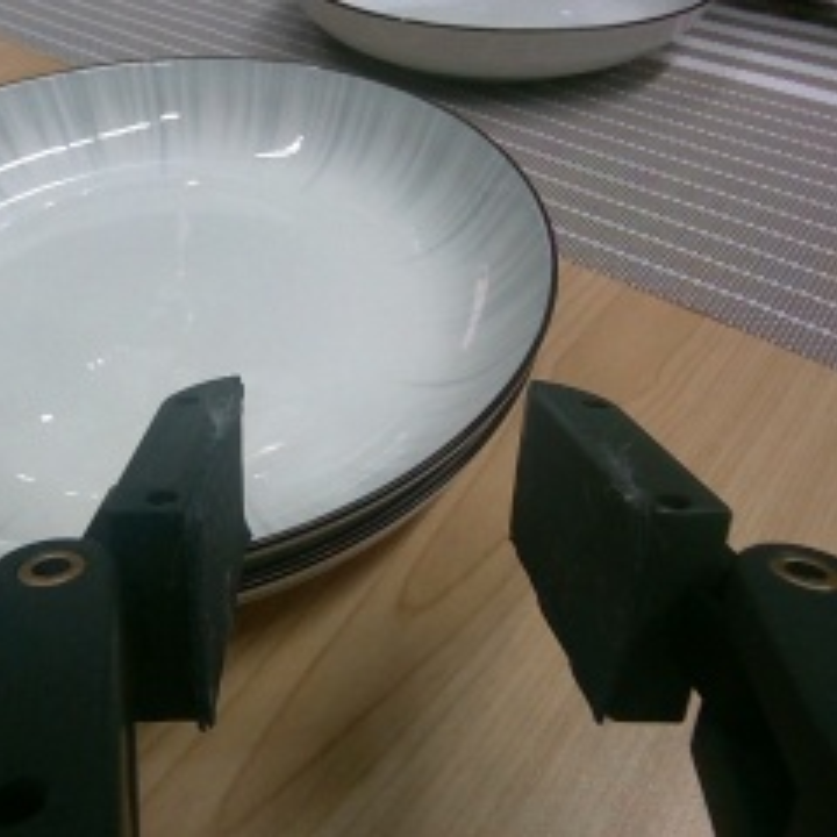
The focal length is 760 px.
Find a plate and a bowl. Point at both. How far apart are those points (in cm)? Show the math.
Plate: pixel (127, 231), depth ≈ 21.2 cm
Bowl: pixel (469, 40), depth ≈ 25.9 cm
Offset in the image plane ≈ 13.1 cm
Depth offset = 25.9 − 21.2 = 4.7 cm
Distance = √(offset in the image plane² + depth offset²) = √(13.1² + 4.7²) = 13.9 cm
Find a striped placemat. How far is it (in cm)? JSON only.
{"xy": [782, 172], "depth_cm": 25.0}
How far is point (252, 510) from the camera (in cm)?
14.4
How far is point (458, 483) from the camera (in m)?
0.166
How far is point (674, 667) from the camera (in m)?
0.075
